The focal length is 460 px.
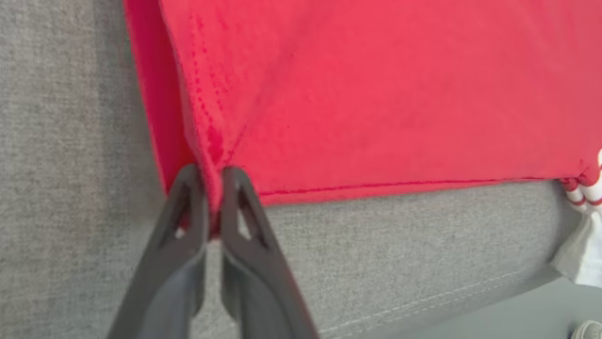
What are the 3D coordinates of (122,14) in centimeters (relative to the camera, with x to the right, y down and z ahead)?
(-4.8, -4.3, 11.7)

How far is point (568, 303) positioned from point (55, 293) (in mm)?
1122

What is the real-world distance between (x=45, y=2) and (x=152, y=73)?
3.3 centimetres

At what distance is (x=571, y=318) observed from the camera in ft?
3.39

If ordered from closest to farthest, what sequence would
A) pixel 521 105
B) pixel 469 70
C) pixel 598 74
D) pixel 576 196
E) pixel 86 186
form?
pixel 86 186 < pixel 469 70 < pixel 521 105 < pixel 576 196 < pixel 598 74

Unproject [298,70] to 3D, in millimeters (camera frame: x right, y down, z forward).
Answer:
(-1, -34, 162)

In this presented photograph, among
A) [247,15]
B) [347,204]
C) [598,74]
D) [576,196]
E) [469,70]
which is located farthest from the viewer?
[598,74]

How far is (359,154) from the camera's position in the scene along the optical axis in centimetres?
17.9

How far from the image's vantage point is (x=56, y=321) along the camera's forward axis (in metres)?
0.10

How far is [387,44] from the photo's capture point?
0.20 m

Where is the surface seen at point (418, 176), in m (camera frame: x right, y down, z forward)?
(0.046, 0.003, 0.201)

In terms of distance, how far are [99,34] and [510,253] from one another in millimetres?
239

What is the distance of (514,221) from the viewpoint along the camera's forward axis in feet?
0.88

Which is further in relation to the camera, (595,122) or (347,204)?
(595,122)

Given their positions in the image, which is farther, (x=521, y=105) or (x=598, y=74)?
(x=598, y=74)

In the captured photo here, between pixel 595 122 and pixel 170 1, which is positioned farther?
pixel 595 122

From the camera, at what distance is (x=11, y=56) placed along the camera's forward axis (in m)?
0.10

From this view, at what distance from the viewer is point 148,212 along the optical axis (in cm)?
12.0

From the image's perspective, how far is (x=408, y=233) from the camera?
20.3 cm

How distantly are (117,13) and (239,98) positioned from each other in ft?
0.15

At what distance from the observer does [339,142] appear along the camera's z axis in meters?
0.17

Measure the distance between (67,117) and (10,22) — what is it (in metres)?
0.03

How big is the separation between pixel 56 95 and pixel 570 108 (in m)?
0.29
